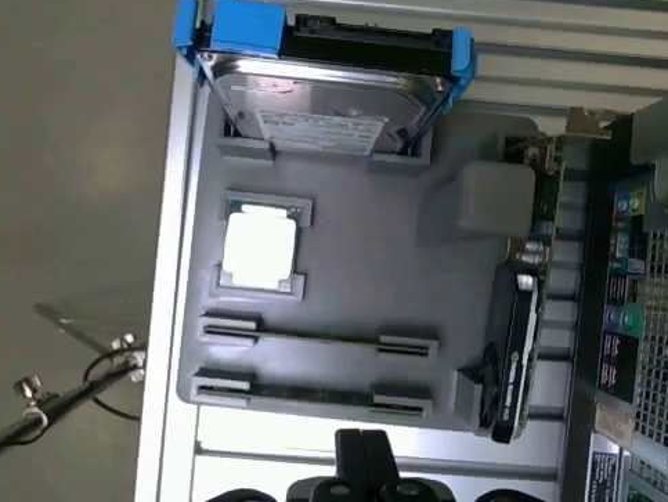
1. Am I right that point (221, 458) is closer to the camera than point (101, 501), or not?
Yes.
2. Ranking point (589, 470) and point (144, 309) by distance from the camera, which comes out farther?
Point (144, 309).
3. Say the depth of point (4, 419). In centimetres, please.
Its depth is about 118.6 cm.
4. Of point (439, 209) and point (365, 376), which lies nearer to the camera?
Should be point (439, 209).
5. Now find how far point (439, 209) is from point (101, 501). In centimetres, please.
About 122.5 cm.
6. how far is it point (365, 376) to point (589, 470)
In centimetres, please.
I get 15.2 cm.
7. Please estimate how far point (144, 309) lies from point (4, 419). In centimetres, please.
39.7 cm
